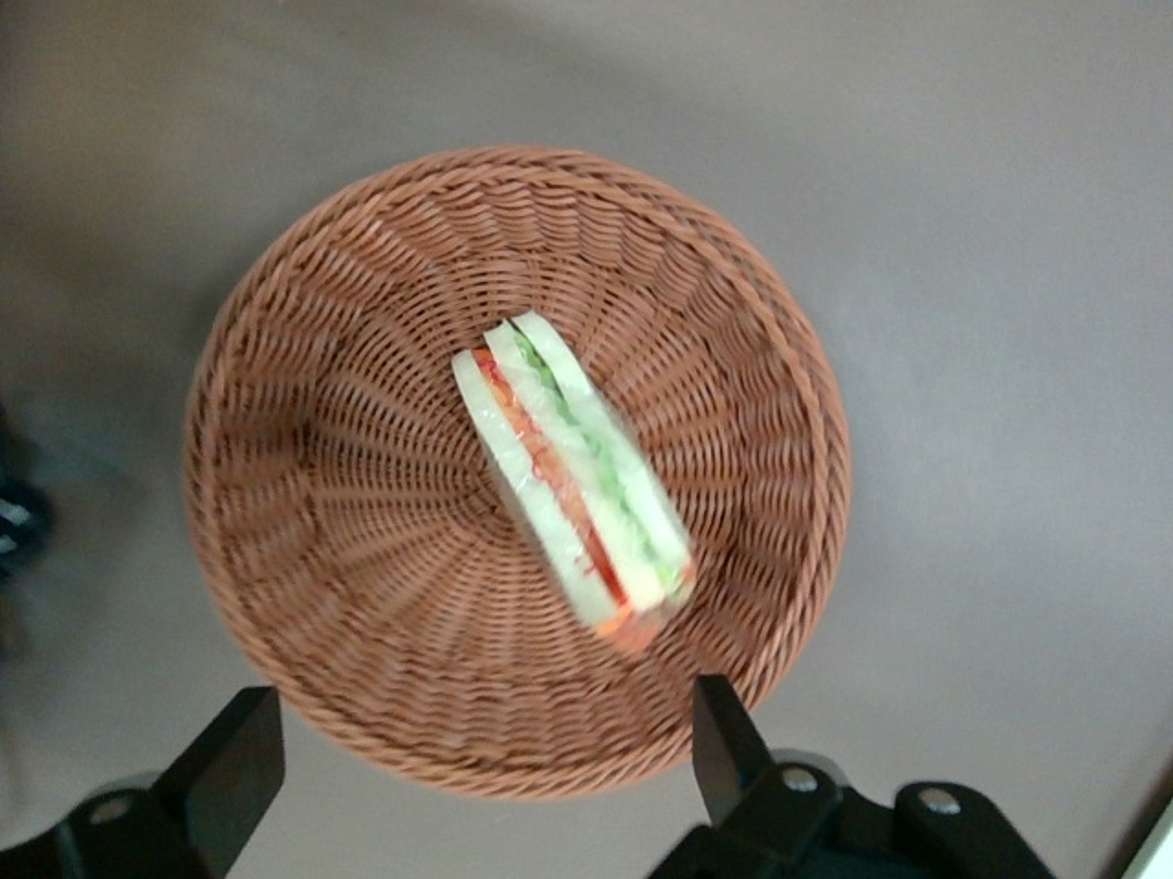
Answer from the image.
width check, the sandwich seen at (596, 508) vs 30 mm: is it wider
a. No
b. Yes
b
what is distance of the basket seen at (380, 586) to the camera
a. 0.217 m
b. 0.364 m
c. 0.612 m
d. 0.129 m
b
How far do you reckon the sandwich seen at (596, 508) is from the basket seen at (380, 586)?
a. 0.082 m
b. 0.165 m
b
